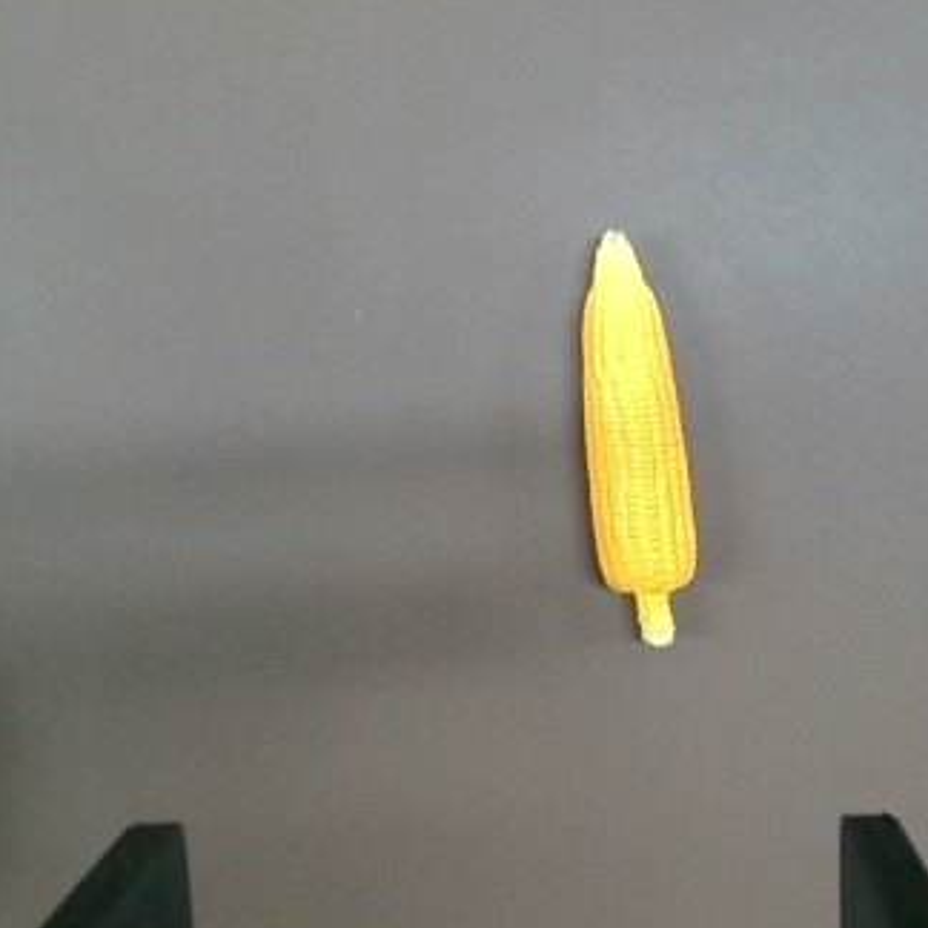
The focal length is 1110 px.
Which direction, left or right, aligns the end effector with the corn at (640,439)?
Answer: right
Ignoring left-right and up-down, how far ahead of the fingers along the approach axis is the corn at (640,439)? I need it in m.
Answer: 0.38
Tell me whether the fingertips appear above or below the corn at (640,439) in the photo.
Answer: below
